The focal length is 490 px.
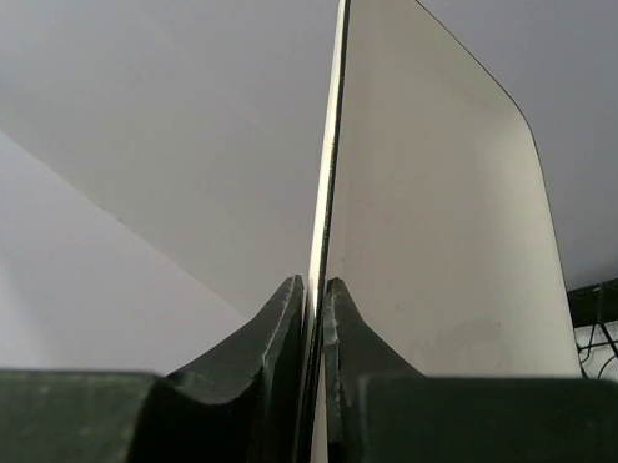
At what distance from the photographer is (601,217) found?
18.01 inches

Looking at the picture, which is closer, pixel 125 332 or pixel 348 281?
pixel 348 281

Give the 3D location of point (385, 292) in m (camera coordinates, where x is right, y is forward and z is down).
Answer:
(0.031, 0.194, 0.024)

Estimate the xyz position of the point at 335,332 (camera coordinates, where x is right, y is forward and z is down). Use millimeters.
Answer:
(5, 100, 21)

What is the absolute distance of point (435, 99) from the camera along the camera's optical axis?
0.260 metres

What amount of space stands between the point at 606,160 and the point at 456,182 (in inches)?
9.94

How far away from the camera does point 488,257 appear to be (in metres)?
0.243

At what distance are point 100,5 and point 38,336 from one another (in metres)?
0.465

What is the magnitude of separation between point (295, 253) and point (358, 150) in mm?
509

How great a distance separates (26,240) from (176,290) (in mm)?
237

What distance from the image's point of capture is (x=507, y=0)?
36.2 centimetres

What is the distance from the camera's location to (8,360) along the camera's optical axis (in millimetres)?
691

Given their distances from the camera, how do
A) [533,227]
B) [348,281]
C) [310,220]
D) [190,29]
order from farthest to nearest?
1. [310,220]
2. [190,29]
3. [533,227]
4. [348,281]

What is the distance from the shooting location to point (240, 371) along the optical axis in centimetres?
8.0

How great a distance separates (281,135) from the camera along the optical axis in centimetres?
56.6

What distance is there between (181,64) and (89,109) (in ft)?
0.636

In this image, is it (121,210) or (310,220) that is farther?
(121,210)

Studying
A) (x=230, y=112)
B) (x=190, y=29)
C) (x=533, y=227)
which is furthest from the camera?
(x=230, y=112)

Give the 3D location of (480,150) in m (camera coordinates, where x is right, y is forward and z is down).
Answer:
(0.097, 0.272, -0.046)

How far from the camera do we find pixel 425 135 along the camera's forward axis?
24.6cm

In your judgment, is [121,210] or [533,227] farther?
[121,210]

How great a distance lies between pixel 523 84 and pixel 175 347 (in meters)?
0.655

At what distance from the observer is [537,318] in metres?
0.245
